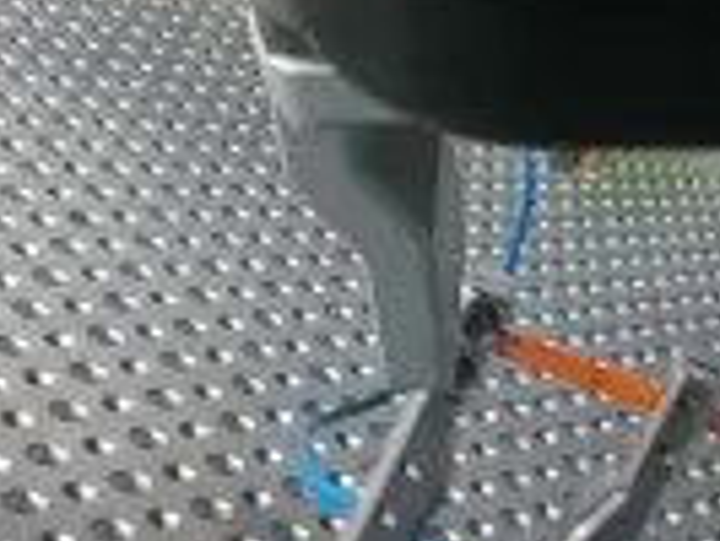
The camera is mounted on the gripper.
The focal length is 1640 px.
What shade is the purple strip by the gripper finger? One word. Orange
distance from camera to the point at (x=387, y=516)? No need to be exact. 0.19 m
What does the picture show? A grey gripper reaches over a dimpled metallic surface with an orange strip and some blue pieces on or near it.
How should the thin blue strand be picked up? Gently, pinched near one end
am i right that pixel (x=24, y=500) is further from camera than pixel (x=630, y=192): nope
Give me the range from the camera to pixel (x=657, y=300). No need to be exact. 0.62 m
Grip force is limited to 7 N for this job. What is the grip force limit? 7 N
